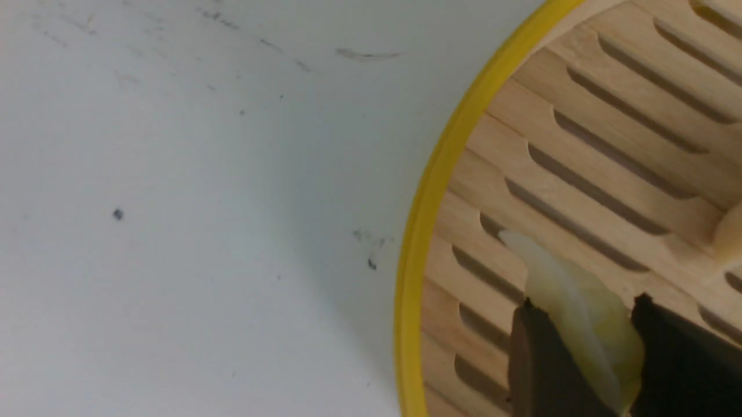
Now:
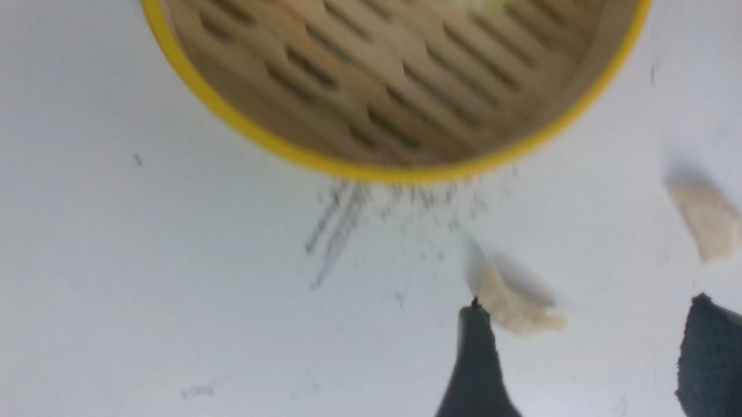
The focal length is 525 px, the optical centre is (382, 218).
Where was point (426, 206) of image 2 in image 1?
out of view
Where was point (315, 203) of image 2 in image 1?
out of view
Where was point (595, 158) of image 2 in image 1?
out of view
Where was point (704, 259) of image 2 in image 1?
out of view
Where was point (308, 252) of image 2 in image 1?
out of view
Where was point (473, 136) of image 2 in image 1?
out of view
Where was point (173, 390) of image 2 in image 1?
out of view
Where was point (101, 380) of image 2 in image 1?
out of view
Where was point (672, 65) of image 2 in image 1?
out of view
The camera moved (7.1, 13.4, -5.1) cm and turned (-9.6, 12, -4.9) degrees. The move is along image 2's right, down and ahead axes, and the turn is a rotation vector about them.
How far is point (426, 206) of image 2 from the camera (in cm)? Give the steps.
In image 1: out of view, so can't triangulate
Estimated depth ≈ 29.3 cm
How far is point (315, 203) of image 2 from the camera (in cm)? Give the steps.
In image 1: out of view, so can't triangulate
Estimated depth ≈ 28.4 cm
